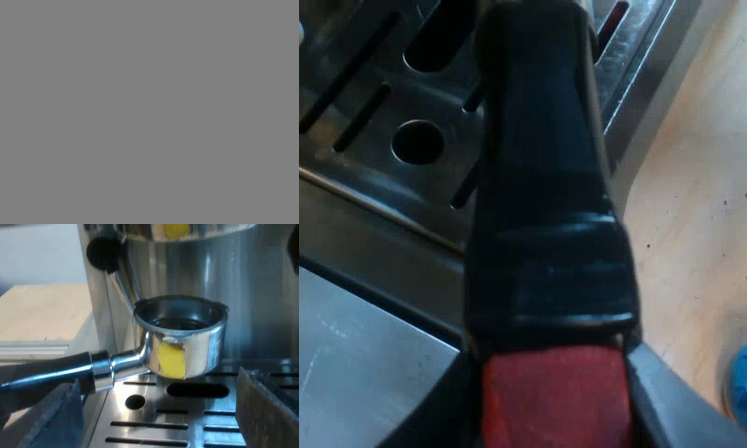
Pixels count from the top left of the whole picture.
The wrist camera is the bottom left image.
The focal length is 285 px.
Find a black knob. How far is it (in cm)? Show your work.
Position in the image: (103, 252)
Opposite edges: (86, 252), (119, 257)
Size in pixels = sqrt((119 - 86)^2 + (257 - 252)^2) = 33 px
Actual size: about 2.8 cm
Depth = focal length * actual size / size in pixels = 285 * 2.8 / 33 = 24.2 cm
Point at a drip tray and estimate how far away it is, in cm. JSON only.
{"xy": [186, 420], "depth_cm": 24.0}
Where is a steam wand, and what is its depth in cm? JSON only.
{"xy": [120, 290], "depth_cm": 25.5}
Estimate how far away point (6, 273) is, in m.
0.75
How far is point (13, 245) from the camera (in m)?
0.71
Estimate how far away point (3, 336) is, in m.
0.50
